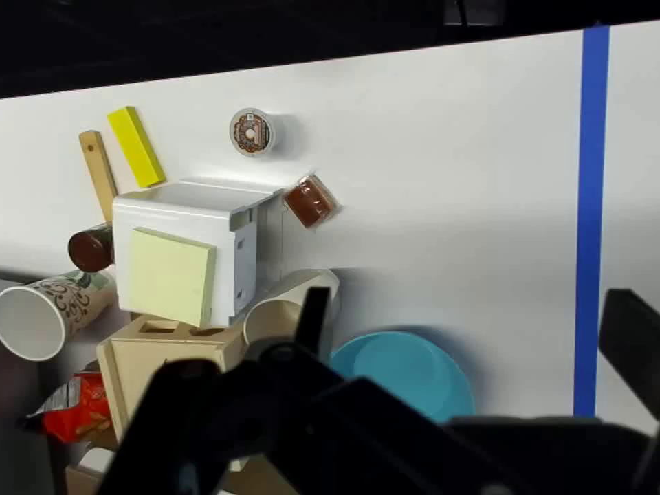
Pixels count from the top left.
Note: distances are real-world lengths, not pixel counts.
Query: Can you measure pixel (339, 218) to pixel (611, 60)? No need to be exact.
Result: My estimate is 32 cm.
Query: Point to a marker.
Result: No marker in view, so I can't say.
Query: Between pixel (63, 60) and pixel (412, 174), how far is it? No need to be exact.
Result: About 137 cm.
